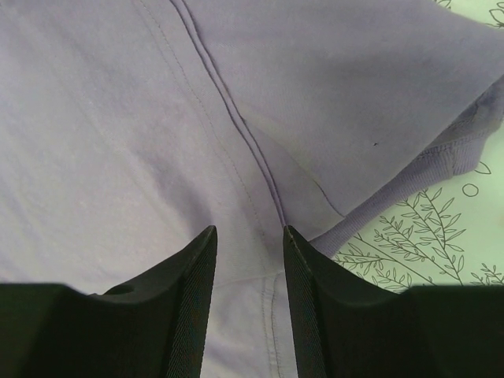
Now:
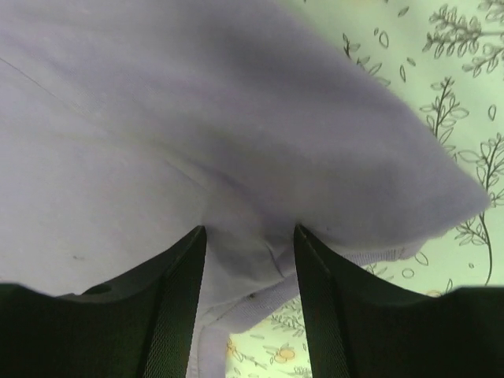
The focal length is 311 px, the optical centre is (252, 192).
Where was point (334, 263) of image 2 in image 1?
on the gripper
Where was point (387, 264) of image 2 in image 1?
[441, 185]
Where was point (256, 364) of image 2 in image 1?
hidden
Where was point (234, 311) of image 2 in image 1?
hidden
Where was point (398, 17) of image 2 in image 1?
out of view
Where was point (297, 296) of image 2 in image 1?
[354, 244]
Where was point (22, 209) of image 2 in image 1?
[121, 197]
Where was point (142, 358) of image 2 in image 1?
on the gripper
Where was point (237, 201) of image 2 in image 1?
[270, 145]
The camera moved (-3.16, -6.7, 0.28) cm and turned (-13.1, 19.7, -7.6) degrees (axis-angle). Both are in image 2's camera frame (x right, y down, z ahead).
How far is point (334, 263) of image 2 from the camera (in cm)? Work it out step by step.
Match in image 1: it moves with the camera, so can't triangulate
Depth ≈ 9.7 cm
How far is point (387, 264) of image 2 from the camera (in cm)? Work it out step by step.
Match in image 1: (441, 185)
Lens distortion: small
Without the rotation = (441, 185) rotated by (13.1, -19.7, 7.6) degrees = (322, 134)
Parallax in y = 134 - 264 = -130 px
Pixels from centre = 134 - 192 = -58 px
Depth = (focal length · move down - pixels from centre · move ahead) / parallax = (311 · (-6.7) - (-58) · 0.28) / (-130) = (-2083.7 - (-16.24)) / (-130) = -2067.46 / (-130) = 15.9 cm
